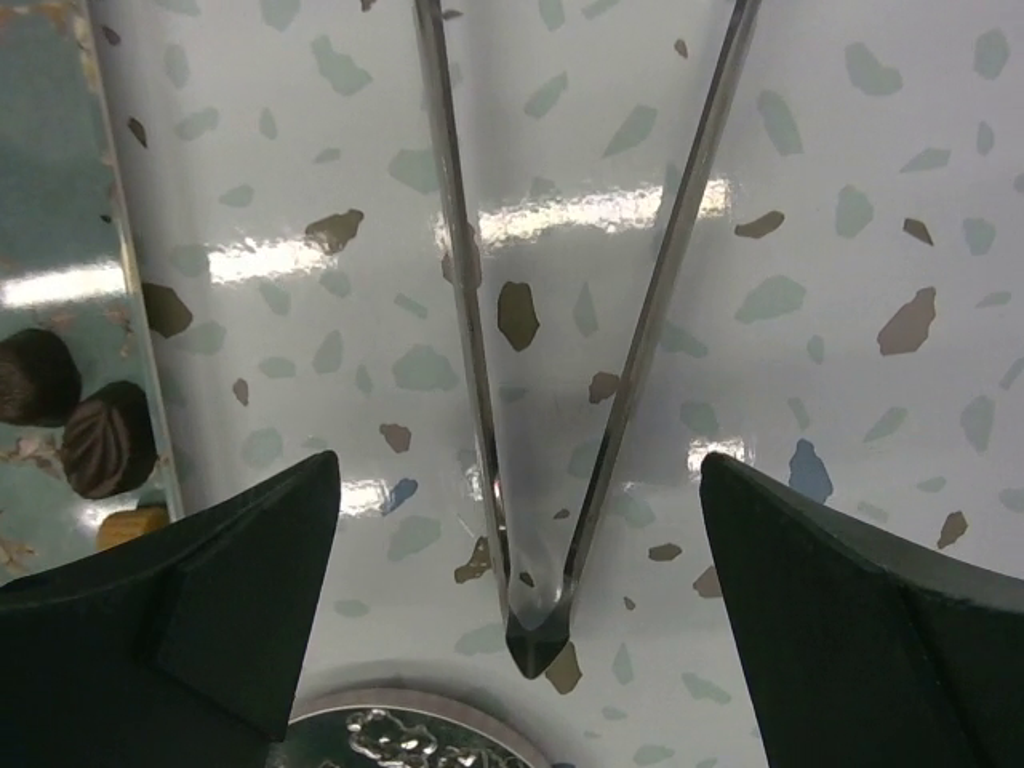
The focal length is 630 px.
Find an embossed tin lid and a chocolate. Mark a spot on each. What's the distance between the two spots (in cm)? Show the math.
Embossed tin lid: at (372, 727), depth ≈ 21.9 cm
Chocolate: at (108, 452), depth ≈ 18.5 cm
Difference in the image plane ≈ 12.2 cm
Depth difference = 21.9 − 18.5 = 3.4 cm
Straight-line distance = √(difference in the image plane² + depth difference²) = √(12.2² + 3.4²) = 12.7 cm
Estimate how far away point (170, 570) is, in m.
0.08
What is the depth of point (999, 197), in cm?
17.7
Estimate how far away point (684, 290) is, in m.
0.19
